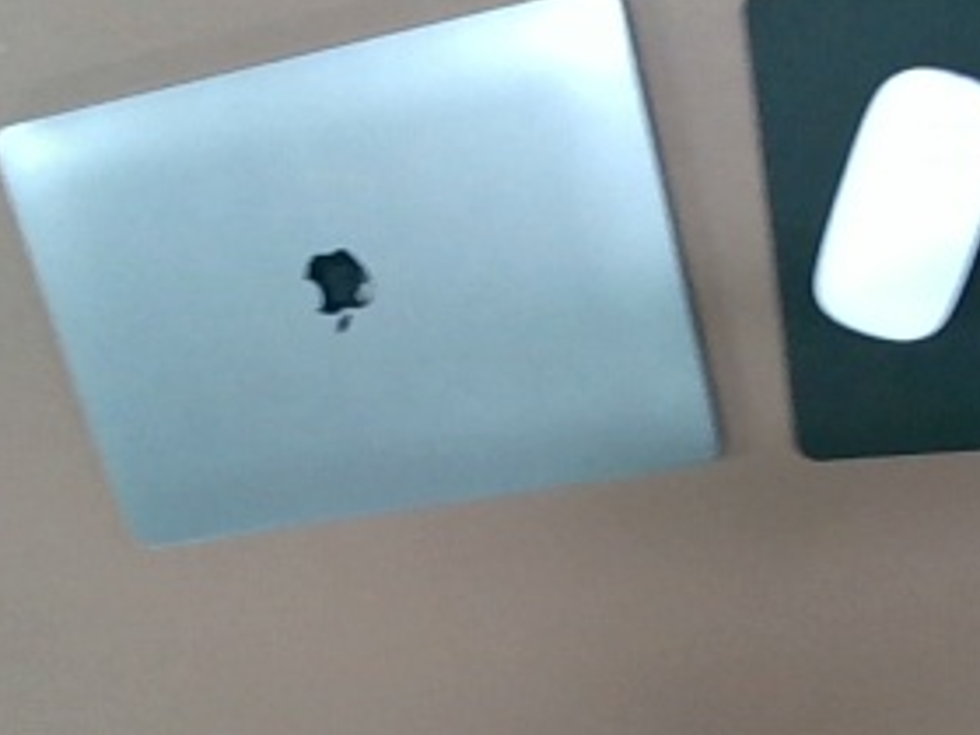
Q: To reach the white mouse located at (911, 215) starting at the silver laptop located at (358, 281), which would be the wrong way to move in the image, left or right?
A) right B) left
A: B) left
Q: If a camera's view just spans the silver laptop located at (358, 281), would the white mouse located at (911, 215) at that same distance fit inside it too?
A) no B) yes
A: B) yes
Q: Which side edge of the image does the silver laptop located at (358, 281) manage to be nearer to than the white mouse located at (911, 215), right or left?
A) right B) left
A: B) left
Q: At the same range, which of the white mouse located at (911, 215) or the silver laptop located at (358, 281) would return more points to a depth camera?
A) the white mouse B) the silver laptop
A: B) the silver laptop
